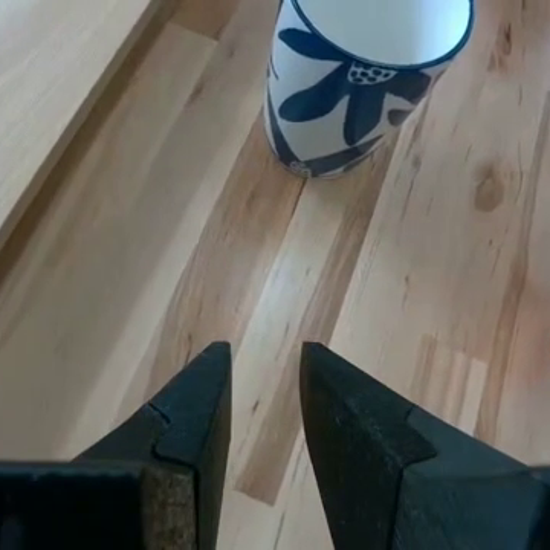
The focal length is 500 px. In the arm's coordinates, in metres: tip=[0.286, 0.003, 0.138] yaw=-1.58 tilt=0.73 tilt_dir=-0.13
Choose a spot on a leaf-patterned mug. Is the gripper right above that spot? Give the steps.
Leaf-patterned mug: pixel (364, 52)
Spot straight below the gripper: (217, 427)
Gap right in the picture ≈ 0.049 m
Gap up in the picture ≈ 0.135 m
Picture right, in the arm's axes = (cos(yaw), sin(yaw)) = (cos(-1.58), sin(-1.58)) = (-0.009, -1.000)
Picture up, in the arm's axes = (-sin(yaw), cos(yaw)) = (1.000, -0.009)
Move = gap right * picture right + gap up * picture up = 0.049 * (-0.009, -1.000) + 0.135 * (1.000, -0.009) = (0.135, -0.050) m
Goal = tip + move = (0.286, 0.003) + (0.135, -0.050) = (0.421, -0.047) m
Distance to move = sqrt(0.135^2 + (-0.050)^2) = 0.144 m
Lined up (within 0.02 m)? 0.144 >= 0.02, so no
